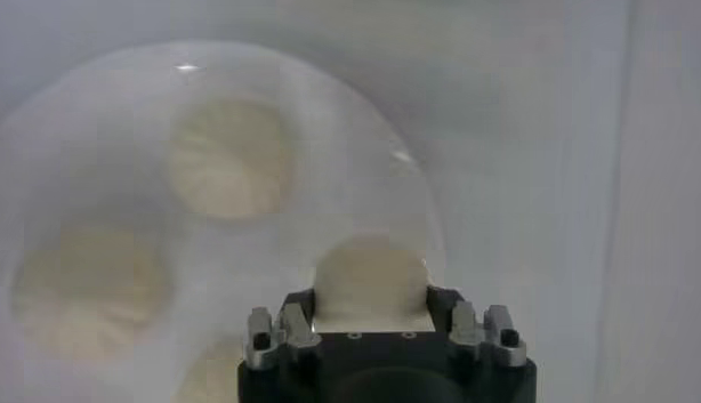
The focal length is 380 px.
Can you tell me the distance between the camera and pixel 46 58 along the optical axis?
0.762 ft

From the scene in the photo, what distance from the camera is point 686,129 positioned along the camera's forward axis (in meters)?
0.393

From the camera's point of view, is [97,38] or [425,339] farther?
[97,38]

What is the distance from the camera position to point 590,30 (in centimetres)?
36.3

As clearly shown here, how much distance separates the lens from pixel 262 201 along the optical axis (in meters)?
0.265

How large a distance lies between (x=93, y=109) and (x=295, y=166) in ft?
0.413

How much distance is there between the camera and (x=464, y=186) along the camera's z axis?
12.68 inches

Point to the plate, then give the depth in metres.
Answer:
[56, 166], 0.223 metres

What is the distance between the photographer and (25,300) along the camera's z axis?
0.222 metres

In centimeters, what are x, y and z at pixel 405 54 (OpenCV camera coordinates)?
(4.5, -11.8, 30.5)

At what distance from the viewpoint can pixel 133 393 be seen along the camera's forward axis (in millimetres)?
243

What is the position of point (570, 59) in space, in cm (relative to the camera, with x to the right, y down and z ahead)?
(20.9, -13.5, 35.6)

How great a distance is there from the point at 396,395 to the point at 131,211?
20.2cm

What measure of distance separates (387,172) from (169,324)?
7.26 inches

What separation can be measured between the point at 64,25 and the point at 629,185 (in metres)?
0.492

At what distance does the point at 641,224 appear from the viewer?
0.383 meters

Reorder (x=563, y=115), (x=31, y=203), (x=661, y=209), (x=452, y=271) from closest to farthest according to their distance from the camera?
(x=31, y=203) < (x=452, y=271) < (x=563, y=115) < (x=661, y=209)

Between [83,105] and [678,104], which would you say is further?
[678,104]
